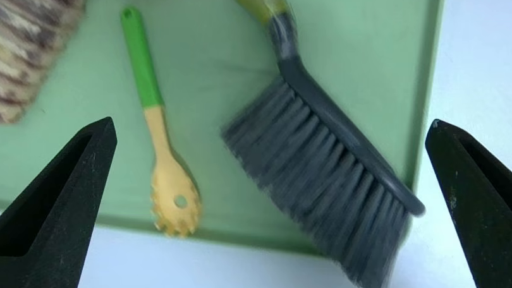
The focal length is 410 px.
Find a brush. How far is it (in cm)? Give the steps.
Location: (308, 156)
Edges: (227, 145), (318, 86)
Size in the image = √((318 − 227)² + (145 − 86)²) = 108 px
Physical size ≈ 7.2 cm
Depth = focal length × physical size / size in the image = 410 × 7.2 / 108 = 27.3 cm
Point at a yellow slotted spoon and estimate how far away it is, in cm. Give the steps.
Location: (176, 198)
Edges: (137, 9), (182, 236)
Size in the image = √((182 − 137)² + (236 − 9)²) = 231 px
Physical size ≈ 17.5 cm
Depth = focal length × physical size / size in the image = 410 × 17.5 / 231 = 31.1 cm
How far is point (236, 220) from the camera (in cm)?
31.9
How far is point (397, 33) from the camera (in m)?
0.283
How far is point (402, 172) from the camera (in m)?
0.293
